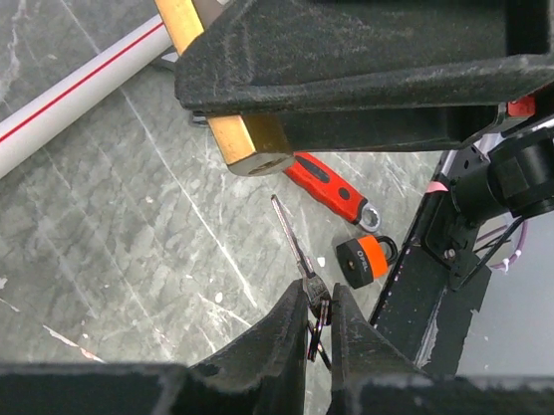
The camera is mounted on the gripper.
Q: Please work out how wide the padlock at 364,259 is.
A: 4.1 centimetres
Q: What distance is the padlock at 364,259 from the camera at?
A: 41.0 centimetres
